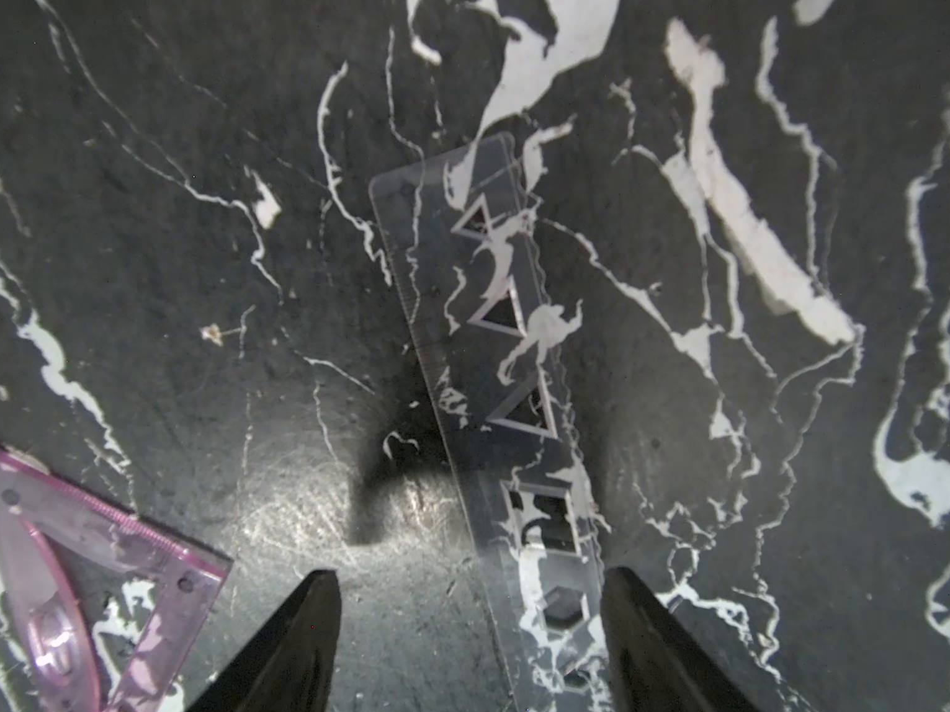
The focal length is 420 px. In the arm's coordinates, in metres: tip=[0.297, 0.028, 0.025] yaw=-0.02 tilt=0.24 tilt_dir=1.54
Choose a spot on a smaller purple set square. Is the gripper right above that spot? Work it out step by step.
Smaller purple set square: pixel (87, 556)
Where the gripper would land: (475, 551)
Gap right in the picture ≈ -0.101 m
Gap up in the picture ≈ -0.003 m
Picture right, in the arm's axes = (cos(yaw), sin(yaw)) = (cos(-0.02), sin(-0.02)) = (1.000, -0.020)
Picture up, in the arm's axes = (-sin(yaw), cos(yaw)) = (0.020, 1.000)
Move = gap right × picture right + gap up × picture up = -0.101 × (1.000, -0.020) + (-0.003) × (0.020, 1.000) = (-0.101, -0.001) m
New position = tip + move = (0.297, 0.028) + (-0.101, -0.001) = (0.196, 0.027) m
Distance to move = √((-0.101)² + (-0.001)²) = 0.101 m
Lined up (within 0.02 m)? 0.101 ≥ 0.02, so no
